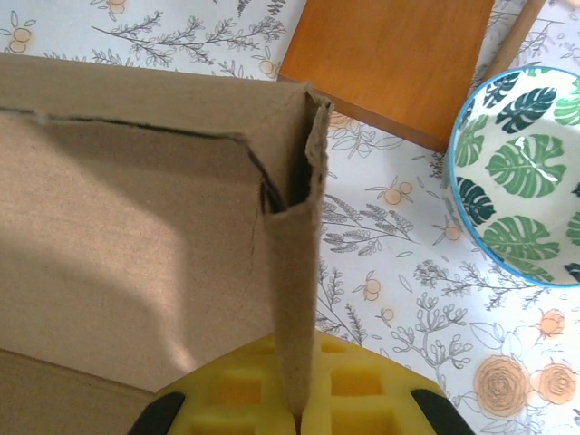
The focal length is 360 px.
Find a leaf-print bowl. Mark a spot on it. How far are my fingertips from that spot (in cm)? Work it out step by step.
Where the fingertips would meet: at (297, 352), depth ≈ 9.3 cm
Leaf-print bowl: at (512, 174), depth ≈ 23.6 cm
Ahead = object depth − fingertip depth = 23.6 − 9.3 = 14.3 cm
Right of the fingertips ≈ 14.7 cm
Down from the fingertips ≈ -6.4 cm
Total distance = √(ahead² + right² + down²) = √(14.3² + 14.7² + (-6.4)²) = 21.5 cm
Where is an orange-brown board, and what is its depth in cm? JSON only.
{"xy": [393, 62], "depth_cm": 22.7}
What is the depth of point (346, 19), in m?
0.226
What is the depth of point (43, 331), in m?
0.147
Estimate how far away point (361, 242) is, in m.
0.228
